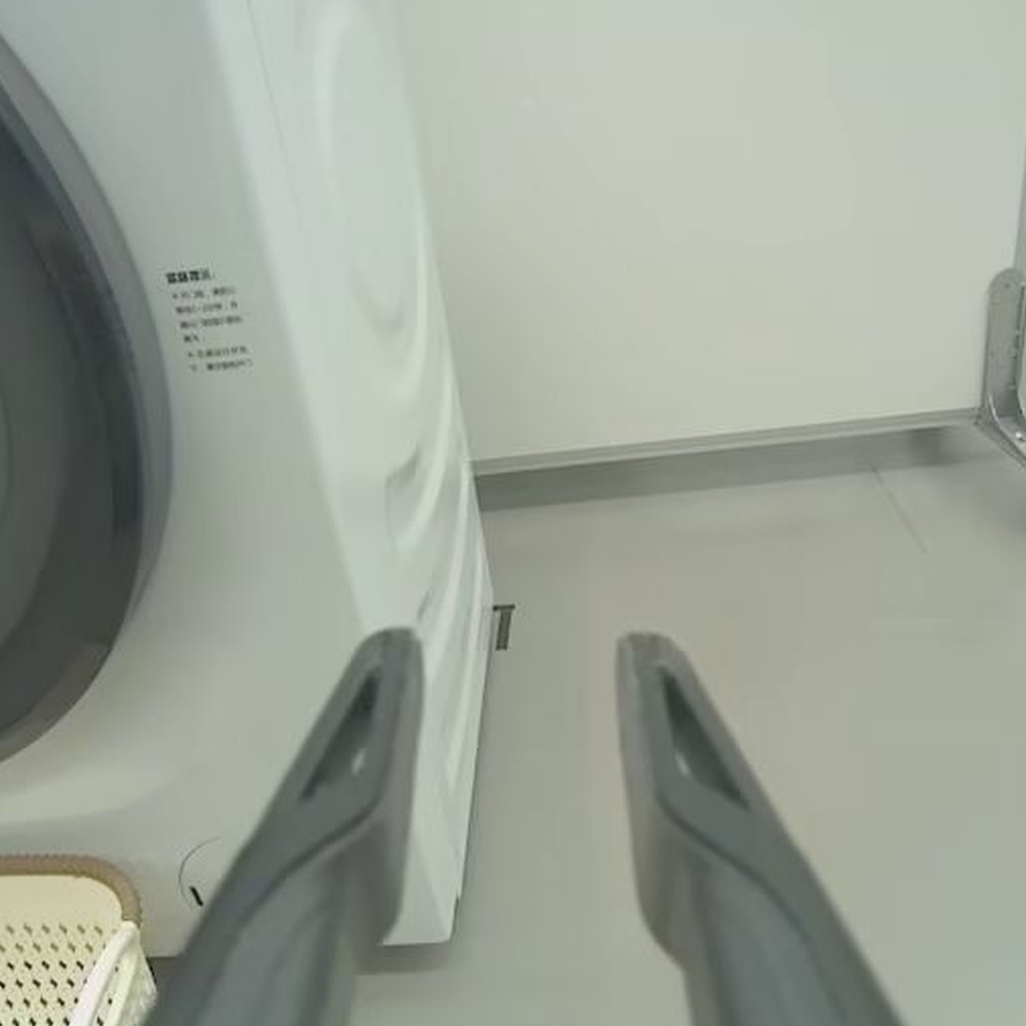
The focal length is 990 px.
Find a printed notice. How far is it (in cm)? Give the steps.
Location: (205, 303)
Edge pixels: (200, 268), (218, 374)
Size in pixels = sqrt((218 - 200)**2 + (374 - 268)**2) = 108 px
True size ~ 4.5 cm
Distance from the camera = focal length * true size / size in pixels = 990 * 4.5 / 108 = 41.2 cm
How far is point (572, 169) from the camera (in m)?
0.981
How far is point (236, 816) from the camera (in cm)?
56.9
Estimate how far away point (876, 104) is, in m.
0.951
